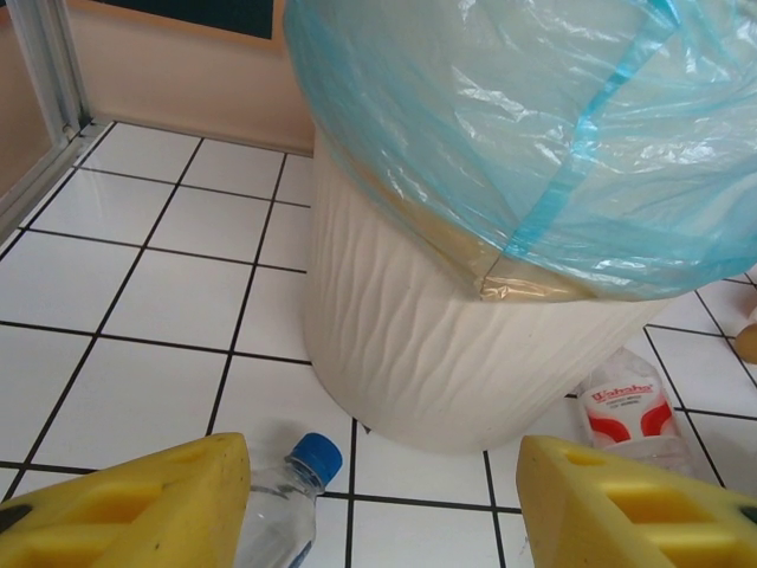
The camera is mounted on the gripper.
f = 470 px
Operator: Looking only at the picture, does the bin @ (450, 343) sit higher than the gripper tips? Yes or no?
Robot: yes
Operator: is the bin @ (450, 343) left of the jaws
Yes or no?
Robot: no
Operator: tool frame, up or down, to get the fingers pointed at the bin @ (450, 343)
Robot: down
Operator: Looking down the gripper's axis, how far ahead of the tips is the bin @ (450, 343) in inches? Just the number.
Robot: 5.1
